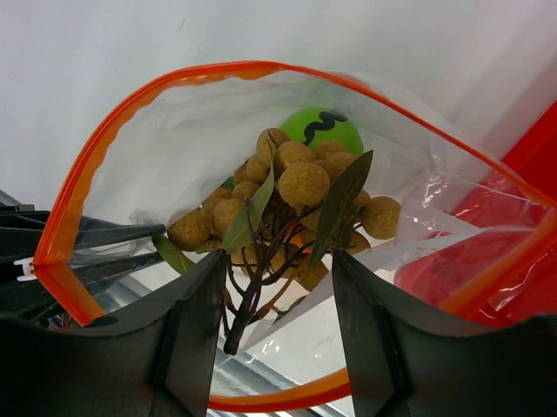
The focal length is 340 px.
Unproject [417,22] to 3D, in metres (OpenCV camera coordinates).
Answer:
(0.121, -0.171, 0.303)

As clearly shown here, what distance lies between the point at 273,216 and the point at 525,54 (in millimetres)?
272

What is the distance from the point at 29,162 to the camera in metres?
0.482

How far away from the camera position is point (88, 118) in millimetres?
436

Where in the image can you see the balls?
(312,127)

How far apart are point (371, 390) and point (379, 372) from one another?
1.1 centimetres

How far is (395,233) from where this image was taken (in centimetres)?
17.0

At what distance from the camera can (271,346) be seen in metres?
0.401

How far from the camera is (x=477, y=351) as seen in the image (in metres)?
0.045

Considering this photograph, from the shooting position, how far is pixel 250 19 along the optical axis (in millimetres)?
350

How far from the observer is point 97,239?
0.152m

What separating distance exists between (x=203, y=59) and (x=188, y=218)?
26.3cm

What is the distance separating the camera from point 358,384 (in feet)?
0.330

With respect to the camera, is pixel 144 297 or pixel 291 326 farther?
pixel 291 326

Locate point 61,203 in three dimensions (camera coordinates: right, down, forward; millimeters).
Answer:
(-86, -3, 132)

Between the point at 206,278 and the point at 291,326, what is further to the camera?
the point at 291,326

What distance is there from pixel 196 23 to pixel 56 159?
10.73 inches

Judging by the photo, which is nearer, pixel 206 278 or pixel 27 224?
pixel 206 278
